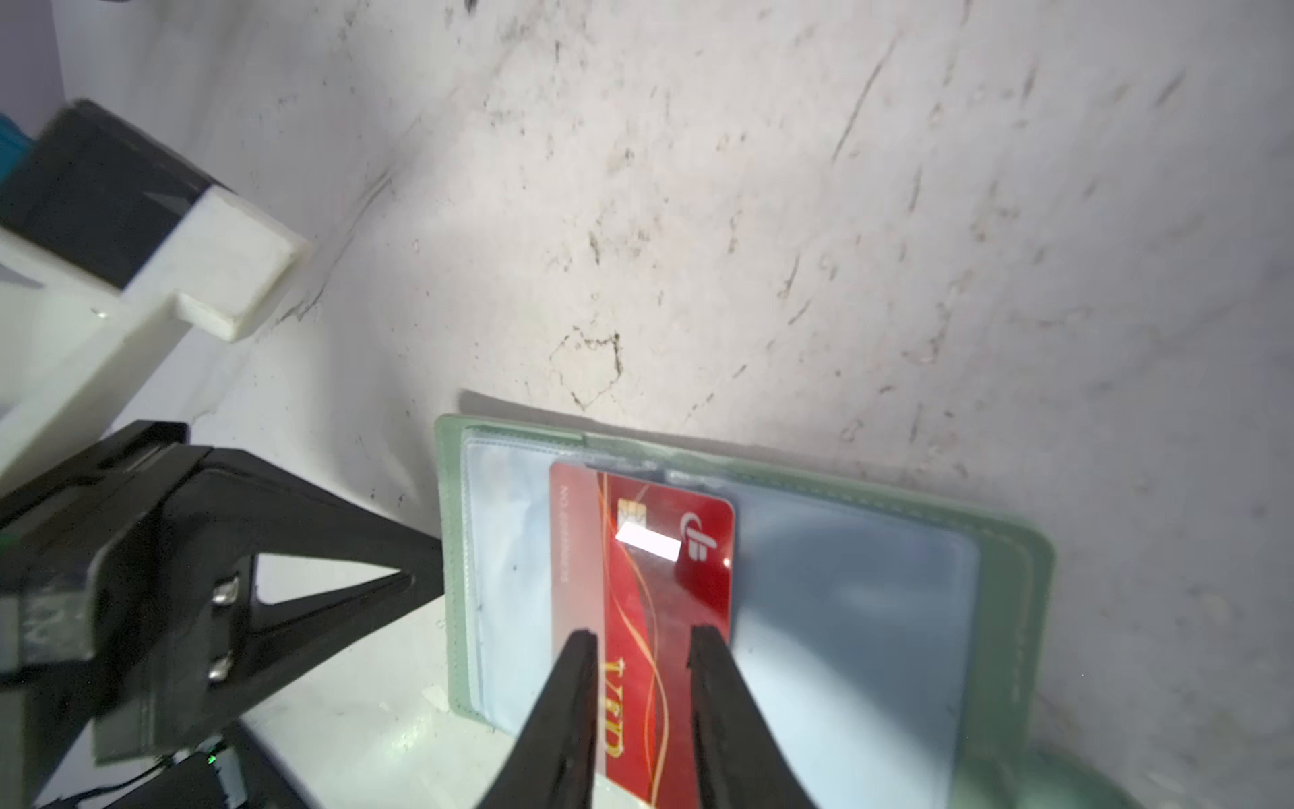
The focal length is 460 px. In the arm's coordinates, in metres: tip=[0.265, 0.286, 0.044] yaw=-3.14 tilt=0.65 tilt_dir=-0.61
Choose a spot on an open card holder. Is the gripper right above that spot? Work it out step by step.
Open card holder: at (452, 559)
Spot straight below the gripper: (696, 596)
Gap right in the image ≈ -0.091 m
Gap up in the image ≈ -0.011 m (as if seen from straight overhead; perspective puts the point's pixel above the landing spot)
Image right, in the arm's axes = (cos(yaw), sin(yaw)) = (cos(-3.14), sin(-3.14)) = (-1.000, -0.002)
Image up, in the arm's axes = (-sin(yaw), cos(yaw)) = (0.002, -1.000)
Move = gap right × image right + gap up × image up = -0.091 × (-1.000, -0.002) + (-0.011) × (0.002, -1.000) = (0.091, 0.011) m
Target = tip + move = (0.265, 0.286) + (0.091, 0.011) = (0.356, 0.297) m
Distance to move = √(0.091² + 0.011²) = 0.092 m
Lined up (within 0.02 m)? 0.092 ≥ 0.02, so no
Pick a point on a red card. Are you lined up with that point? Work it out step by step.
Red card: at (651, 574)
Spot straight below the gripper: (696, 596)
Gap right in the image ≈ -0.013 m
Gap up in the image ≈ 0.002 m
Image right, in the arm's axes = (cos(yaw), sin(yaw)) = (cos(-3.14), sin(-3.14)) = (-1.000, -0.002)
Image up, in the arm's axes = (-sin(yaw), cos(yaw)) = (0.002, -1.000)
Move = gap right × image right + gap up × image up = -0.013 × (-1.000, -0.002) + 0.002 × (0.002, -1.000) = (0.013, -0.002) m
Target = tip + move = (0.265, 0.286) + (0.013, -0.002) = (0.278, 0.284) m
Distance to move = √(0.013² + (-0.002)²) = 0.013 m
Lined up (within 0.02 m)? 0.013 < 0.02, so yes
